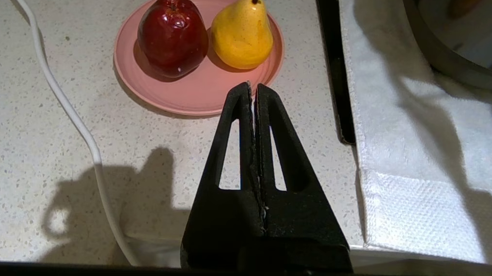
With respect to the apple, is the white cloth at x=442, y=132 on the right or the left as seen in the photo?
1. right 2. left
1.
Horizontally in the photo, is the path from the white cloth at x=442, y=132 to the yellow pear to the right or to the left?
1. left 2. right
1.
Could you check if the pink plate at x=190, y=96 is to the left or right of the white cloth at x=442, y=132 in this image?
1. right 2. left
2.
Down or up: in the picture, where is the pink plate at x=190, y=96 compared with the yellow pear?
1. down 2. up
1.
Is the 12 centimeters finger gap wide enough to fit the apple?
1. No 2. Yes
2.
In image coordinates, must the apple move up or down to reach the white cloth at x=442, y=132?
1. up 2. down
2.
